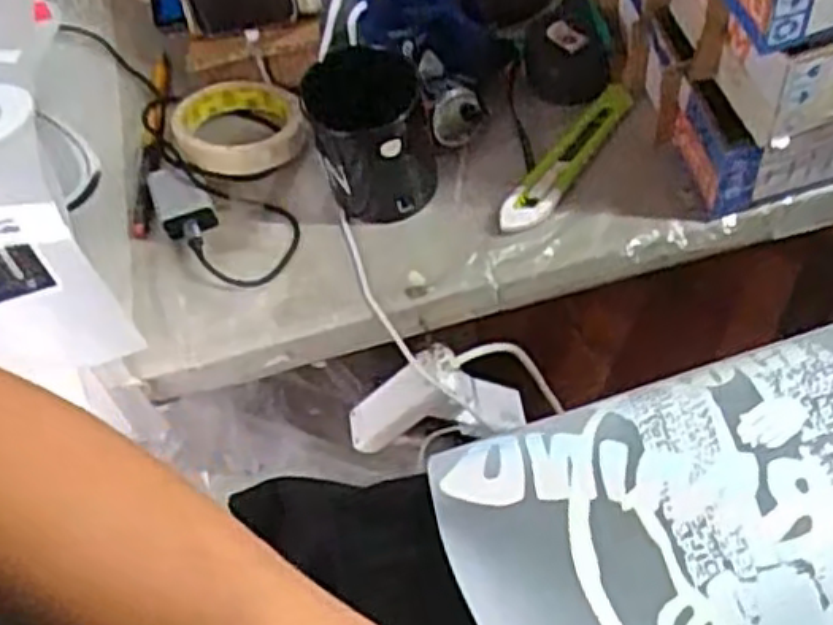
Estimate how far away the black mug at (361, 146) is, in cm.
65.5
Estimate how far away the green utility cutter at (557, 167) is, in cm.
69.3
